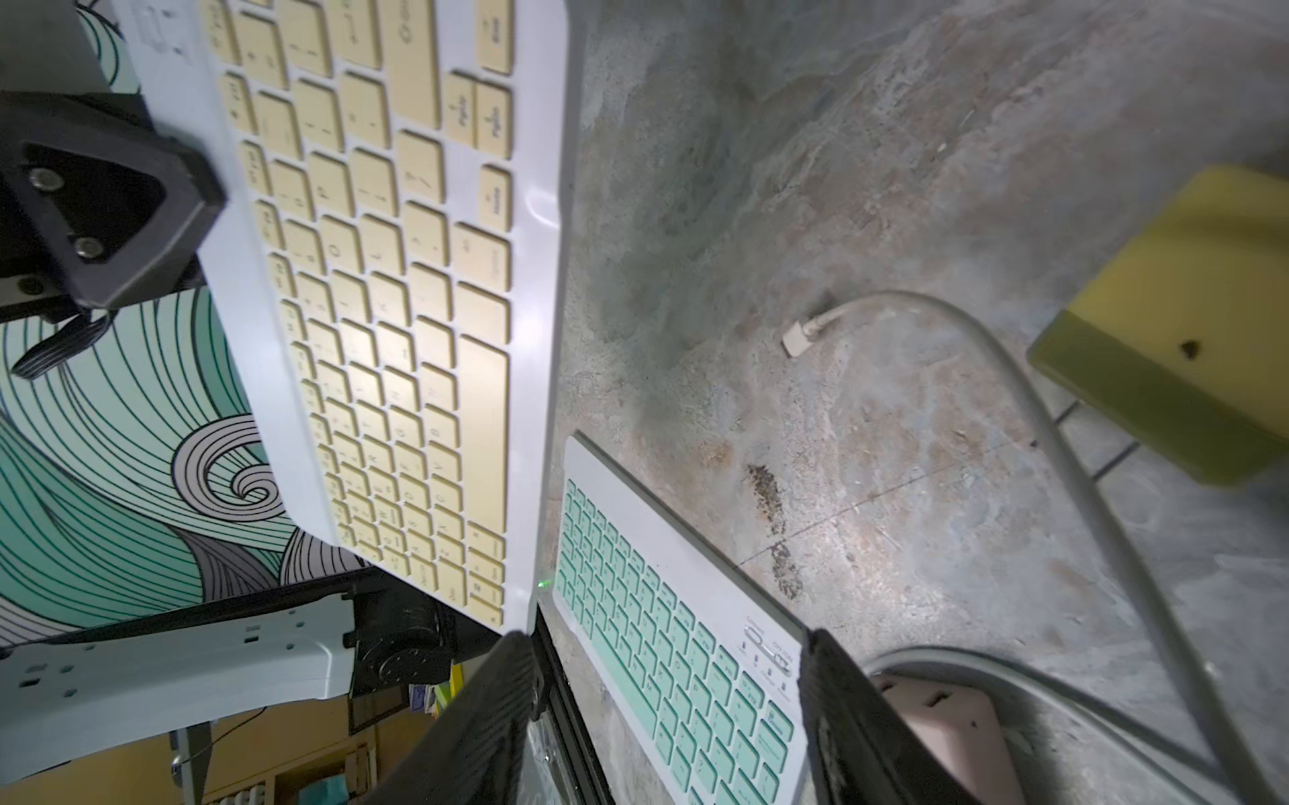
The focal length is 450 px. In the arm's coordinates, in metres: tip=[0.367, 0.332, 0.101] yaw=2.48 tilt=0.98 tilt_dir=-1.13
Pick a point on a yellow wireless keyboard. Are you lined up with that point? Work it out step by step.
Yellow wireless keyboard: at (383, 124)
Where the gripper would land if it went straight down: (897, 541)
Offset right in the image ≈ -0.070 m
Offset up in the image ≈ 0.115 m
Image right, in the arm's axes = (cos(yaw), sin(yaw)) = (cos(2.48), sin(2.48)) = (-0.789, 0.614)
Image up, in the arm's axes = (-sin(yaw), cos(yaw)) = (-0.614, -0.789)
Move = offset right · image right + offset up · image up = -0.070 · (-0.789, 0.614) + 0.115 · (-0.614, -0.789) = (-0.015, -0.134) m
Target = tip + move = (0.367, 0.332) + (-0.015, -0.134) = (0.352, 0.198) m
Length of the move = √((-0.015)² + (-0.134)²) = 0.135 m
Lined up (within 0.02 m)? 0.135 ≥ 0.02, so no
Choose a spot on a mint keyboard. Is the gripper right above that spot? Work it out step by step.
Mint keyboard: at (718, 730)
Where the gripper would land if it went straight down: (897, 541)
Offset right in the image ≈ -0.082 m
Offset up in the image ≈ -0.118 m
Image right, in the arm's axes = (cos(yaw), sin(yaw)) = (cos(2.48), sin(2.48)) = (-0.789, 0.614)
Image up, in the arm's axes = (-sin(yaw), cos(yaw)) = (-0.614, -0.789)
Move = offset right · image right + offset up · image up = -0.082 · (-0.789, 0.614) + (-0.118) · (-0.614, -0.789) = (0.137, 0.043) m
Target = tip + move = (0.367, 0.332) + (0.137, 0.043) = (0.504, 0.375) m
Length of the move = √(0.137² + 0.043²) = 0.144 m
Lined up (within 0.02 m)? 0.144 ≥ 0.02, so no
